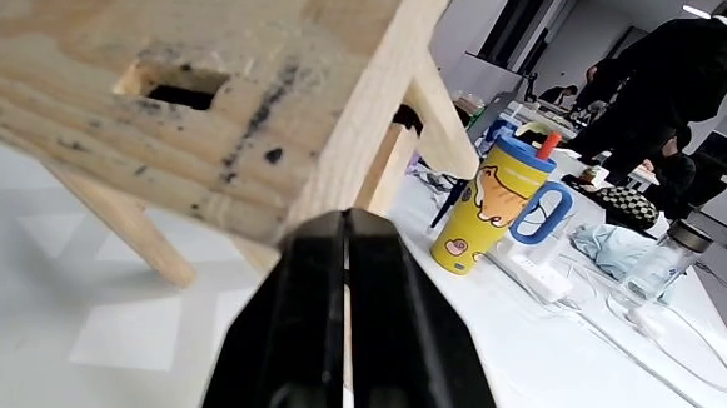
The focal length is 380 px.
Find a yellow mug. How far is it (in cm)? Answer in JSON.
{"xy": [483, 217], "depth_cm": 52.8}
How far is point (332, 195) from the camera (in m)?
0.10
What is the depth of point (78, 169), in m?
0.10
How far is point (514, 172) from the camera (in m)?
0.49
